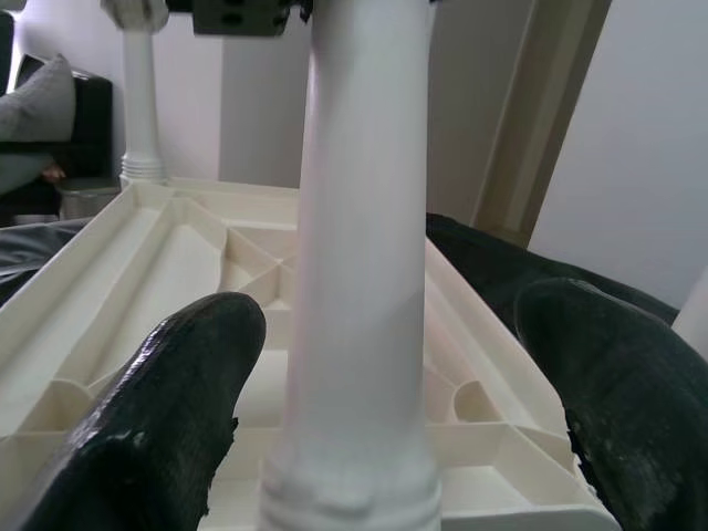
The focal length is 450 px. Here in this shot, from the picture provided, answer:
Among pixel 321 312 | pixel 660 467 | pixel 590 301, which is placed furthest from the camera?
pixel 321 312

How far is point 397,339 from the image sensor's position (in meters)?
0.116

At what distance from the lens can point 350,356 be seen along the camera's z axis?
11.3 centimetres

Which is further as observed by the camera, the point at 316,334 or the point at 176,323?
the point at 316,334

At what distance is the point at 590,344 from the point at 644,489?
0.022 m

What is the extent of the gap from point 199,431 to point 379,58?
0.105 meters

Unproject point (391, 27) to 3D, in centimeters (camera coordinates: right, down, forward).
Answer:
(1.0, -6.5, 12.3)

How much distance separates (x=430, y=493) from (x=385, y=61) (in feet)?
0.393

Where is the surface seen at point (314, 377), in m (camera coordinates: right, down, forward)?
(-0.010, 0.031, 0.115)

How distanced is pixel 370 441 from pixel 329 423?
1.1cm

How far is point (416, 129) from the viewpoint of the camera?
123 millimetres

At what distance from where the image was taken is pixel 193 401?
0.217 feet

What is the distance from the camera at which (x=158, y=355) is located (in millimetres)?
68

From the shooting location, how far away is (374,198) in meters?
0.116

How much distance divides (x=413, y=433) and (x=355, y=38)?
0.108m

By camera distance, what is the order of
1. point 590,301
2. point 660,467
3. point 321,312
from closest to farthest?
point 660,467 < point 590,301 < point 321,312

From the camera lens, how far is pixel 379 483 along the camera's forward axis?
4.27 inches

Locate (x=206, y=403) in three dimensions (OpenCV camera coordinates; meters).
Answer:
(-0.023, 0.023, 0.070)

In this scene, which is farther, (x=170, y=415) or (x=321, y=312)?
(x=321, y=312)

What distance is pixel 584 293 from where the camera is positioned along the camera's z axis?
88mm

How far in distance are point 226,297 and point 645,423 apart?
0.249 ft

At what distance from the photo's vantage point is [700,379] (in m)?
0.063
